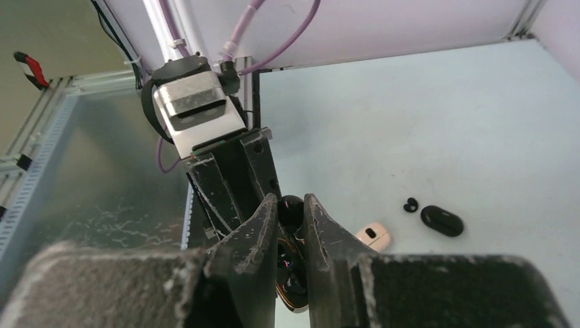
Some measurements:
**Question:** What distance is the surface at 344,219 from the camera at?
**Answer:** It's 0.510 metres away.

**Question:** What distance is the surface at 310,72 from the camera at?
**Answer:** It's 0.745 metres away.

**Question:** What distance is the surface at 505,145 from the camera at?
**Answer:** It's 0.566 metres away.

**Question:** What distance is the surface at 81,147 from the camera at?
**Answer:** It's 0.667 metres away.

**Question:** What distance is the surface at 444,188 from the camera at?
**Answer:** It's 0.526 metres away.

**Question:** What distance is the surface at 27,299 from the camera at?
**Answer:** It's 0.032 metres away.

